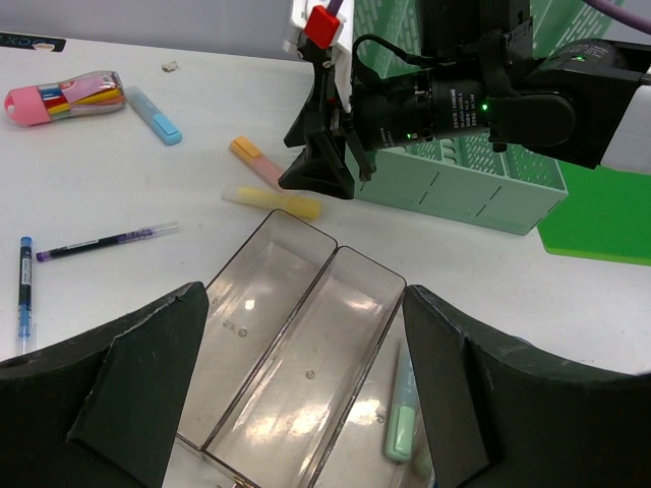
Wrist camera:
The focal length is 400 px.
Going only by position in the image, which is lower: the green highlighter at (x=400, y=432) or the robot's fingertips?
The green highlighter at (x=400, y=432) is lower in the image.
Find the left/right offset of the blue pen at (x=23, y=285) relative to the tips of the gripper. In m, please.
With respect to the gripper tips, the lateral displacement of the blue pen at (x=23, y=285) is 0.277 metres left.
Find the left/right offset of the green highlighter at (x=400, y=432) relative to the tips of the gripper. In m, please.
With respect to the gripper tips, the lateral displacement of the green highlighter at (x=400, y=432) is 0.080 metres right.
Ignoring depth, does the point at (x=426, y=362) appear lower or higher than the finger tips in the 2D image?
In the 2D image, the point at (x=426, y=362) appears lower than the finger tips.
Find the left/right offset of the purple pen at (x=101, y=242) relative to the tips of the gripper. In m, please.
With respect to the gripper tips, the lateral displacement of the purple pen at (x=101, y=242) is 0.226 metres left.
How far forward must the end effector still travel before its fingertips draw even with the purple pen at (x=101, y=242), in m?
Measured along the approach axis, the fingertips are short of the purple pen at (x=101, y=242) by 0.188 metres.
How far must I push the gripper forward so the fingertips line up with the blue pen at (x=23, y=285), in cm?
Moving straight along its axis, the tool tip reaches the level of the blue pen at (x=23, y=285) after 12.8 centimetres.
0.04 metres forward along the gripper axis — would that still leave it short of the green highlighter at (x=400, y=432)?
nope
